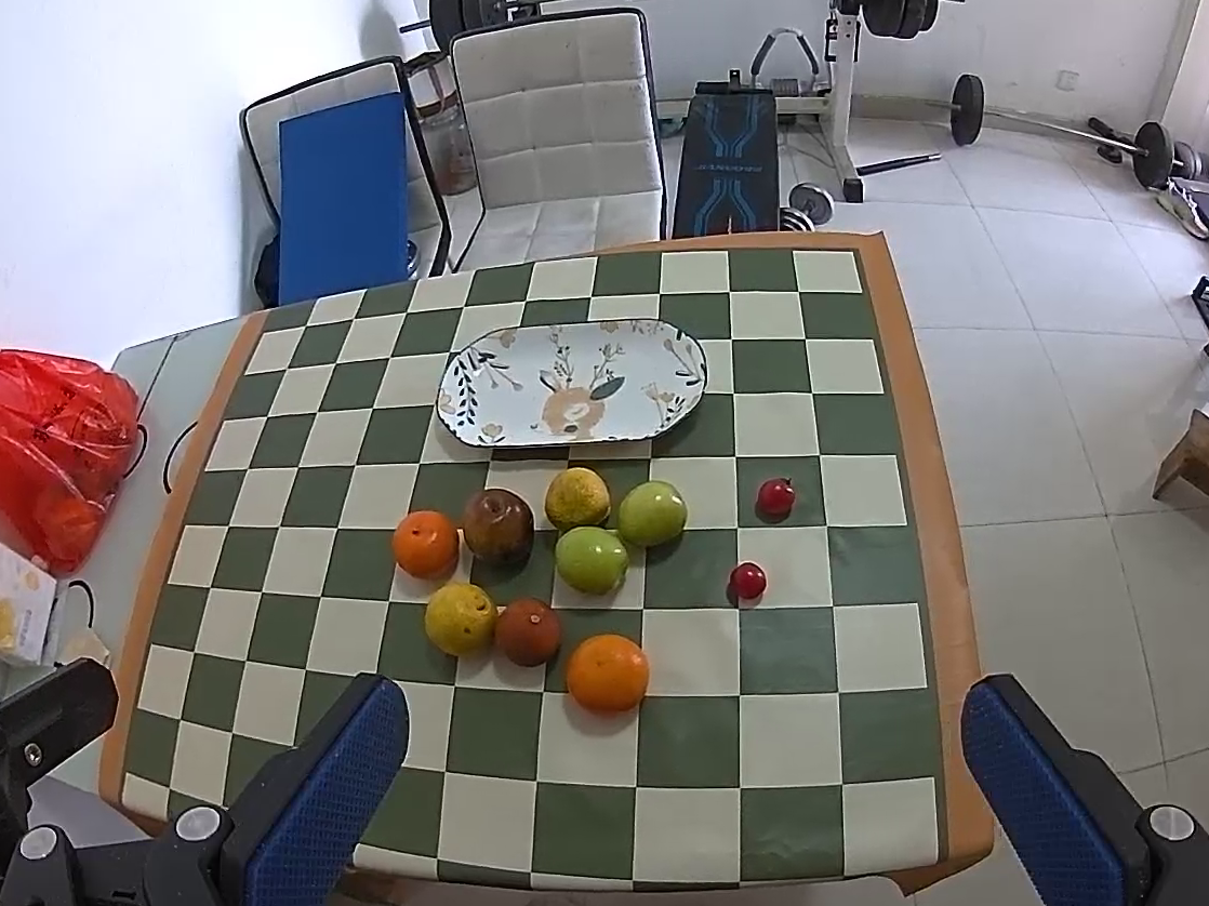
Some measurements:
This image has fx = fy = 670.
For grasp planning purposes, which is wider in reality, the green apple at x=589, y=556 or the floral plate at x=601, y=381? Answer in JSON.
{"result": "floral plate"}
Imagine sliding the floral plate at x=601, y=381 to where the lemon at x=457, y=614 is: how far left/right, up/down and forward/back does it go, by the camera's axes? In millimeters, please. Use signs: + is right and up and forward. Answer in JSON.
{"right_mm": -95, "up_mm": -209, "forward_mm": -171}
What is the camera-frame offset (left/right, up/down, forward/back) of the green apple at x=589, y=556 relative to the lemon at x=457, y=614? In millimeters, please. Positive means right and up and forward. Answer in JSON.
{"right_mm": 103, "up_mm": 45, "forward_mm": 30}
